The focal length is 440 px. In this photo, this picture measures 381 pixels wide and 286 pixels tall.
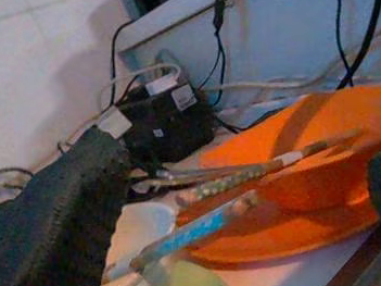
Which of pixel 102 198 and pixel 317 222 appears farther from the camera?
pixel 317 222

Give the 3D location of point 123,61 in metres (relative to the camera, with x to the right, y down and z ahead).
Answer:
(-0.127, -0.156, 0.843)

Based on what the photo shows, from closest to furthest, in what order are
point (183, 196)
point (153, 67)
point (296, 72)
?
point (183, 196) → point (296, 72) → point (153, 67)

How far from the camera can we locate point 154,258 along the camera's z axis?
0.673 ft

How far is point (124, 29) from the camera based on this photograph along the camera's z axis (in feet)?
2.595

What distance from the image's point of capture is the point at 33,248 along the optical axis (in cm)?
6.3

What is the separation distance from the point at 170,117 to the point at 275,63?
184 millimetres

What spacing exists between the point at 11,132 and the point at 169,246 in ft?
2.040

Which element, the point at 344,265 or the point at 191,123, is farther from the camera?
the point at 191,123

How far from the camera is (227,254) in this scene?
0.323 m

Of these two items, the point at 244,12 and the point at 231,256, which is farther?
the point at 244,12

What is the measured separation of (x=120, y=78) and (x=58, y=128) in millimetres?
139

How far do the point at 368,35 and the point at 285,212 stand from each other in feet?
0.586

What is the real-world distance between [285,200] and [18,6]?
0.626m

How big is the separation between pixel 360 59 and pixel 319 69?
11.5cm

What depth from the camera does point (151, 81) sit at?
0.697 meters

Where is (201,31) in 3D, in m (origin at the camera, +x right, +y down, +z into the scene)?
(0.018, -0.169, 0.654)

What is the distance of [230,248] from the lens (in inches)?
13.10

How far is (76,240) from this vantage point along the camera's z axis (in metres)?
0.072

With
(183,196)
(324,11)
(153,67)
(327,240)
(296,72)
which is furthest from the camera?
(153,67)

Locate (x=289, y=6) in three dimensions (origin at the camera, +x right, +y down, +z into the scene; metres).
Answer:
(0.119, -0.163, 0.509)

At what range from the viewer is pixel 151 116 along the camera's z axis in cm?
67.1

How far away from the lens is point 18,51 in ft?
2.483
